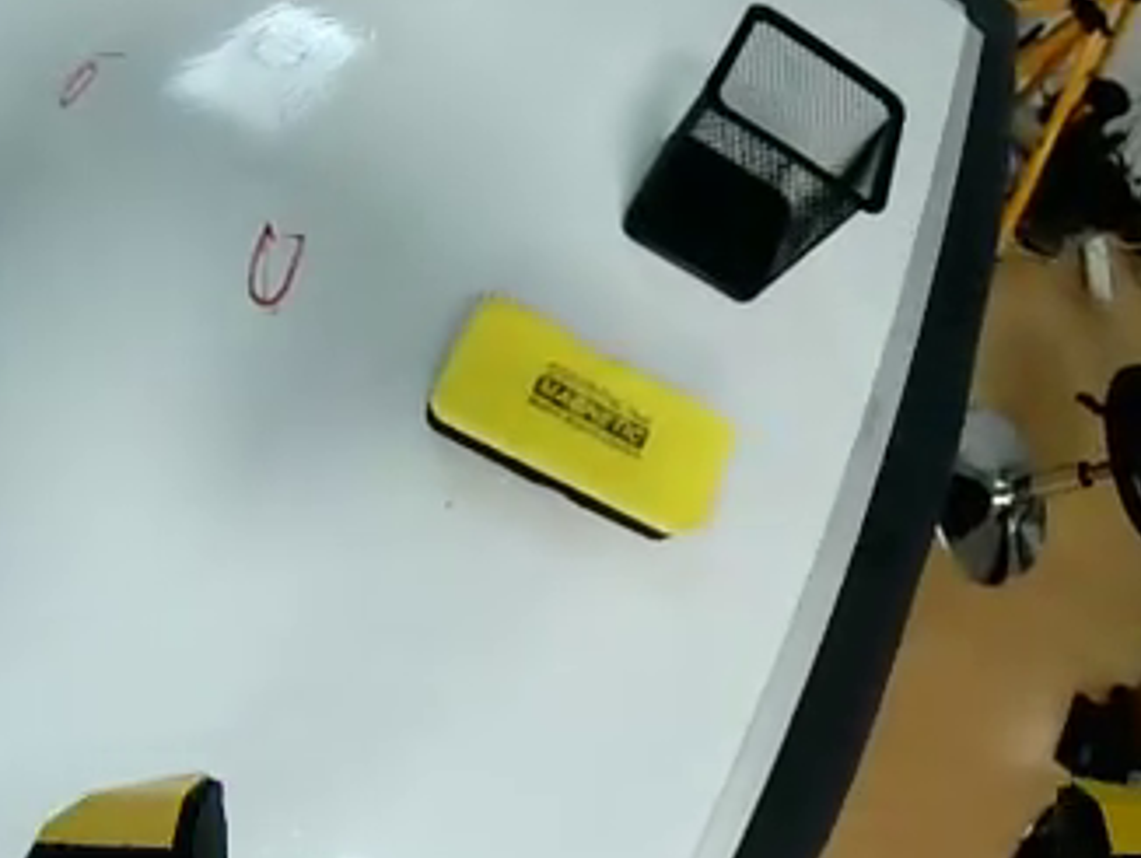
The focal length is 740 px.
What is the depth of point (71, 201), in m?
0.229
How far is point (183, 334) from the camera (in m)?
0.242
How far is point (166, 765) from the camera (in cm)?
20.8
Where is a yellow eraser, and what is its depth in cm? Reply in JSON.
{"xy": [540, 404], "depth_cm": 26.2}
